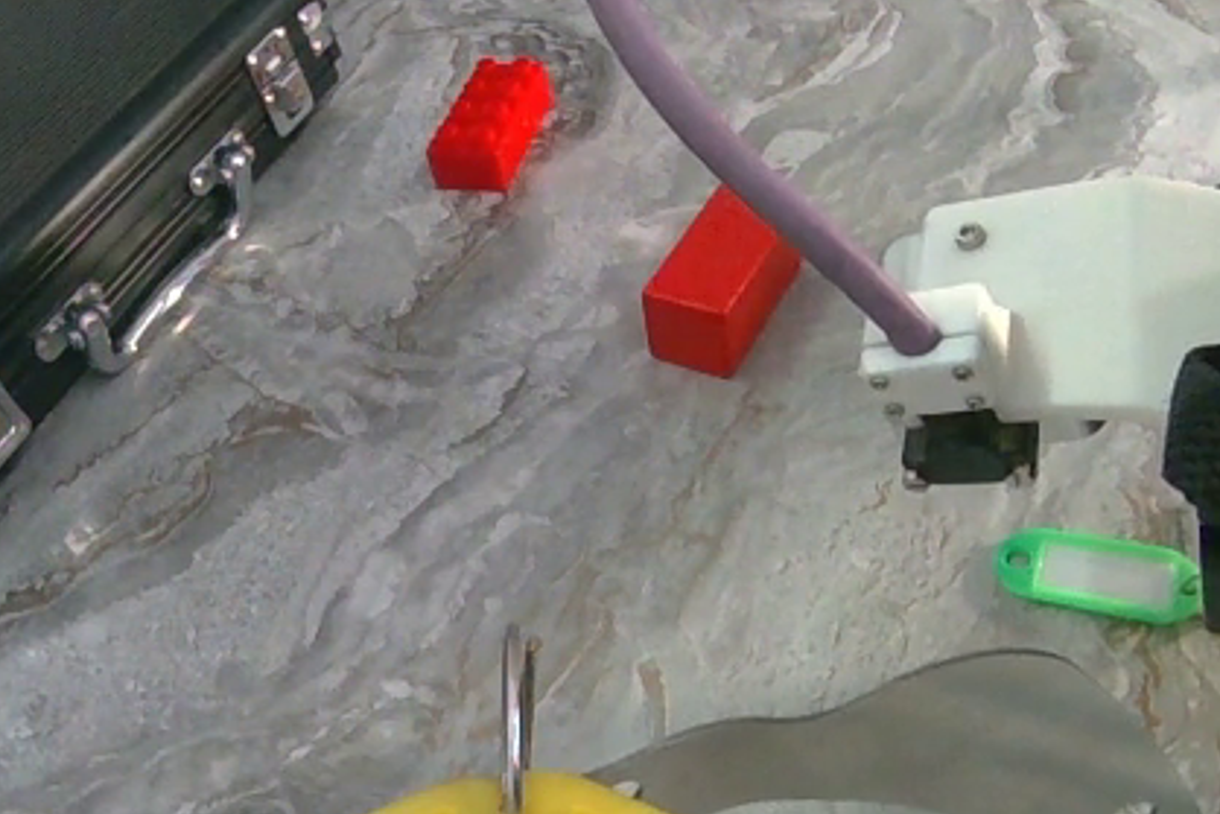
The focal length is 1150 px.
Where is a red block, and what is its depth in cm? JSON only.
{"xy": [728, 272], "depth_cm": 36.1}
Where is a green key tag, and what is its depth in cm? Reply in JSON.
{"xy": [1093, 573], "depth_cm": 29.3}
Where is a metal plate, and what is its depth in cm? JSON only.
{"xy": [1020, 754], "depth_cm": 26.8}
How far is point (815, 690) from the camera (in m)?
0.292
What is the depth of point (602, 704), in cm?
30.3
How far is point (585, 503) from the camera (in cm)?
34.9
